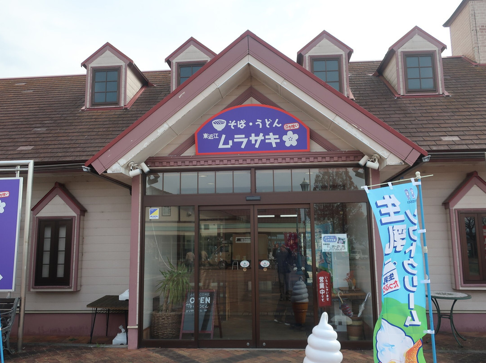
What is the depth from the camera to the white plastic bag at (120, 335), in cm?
696.1
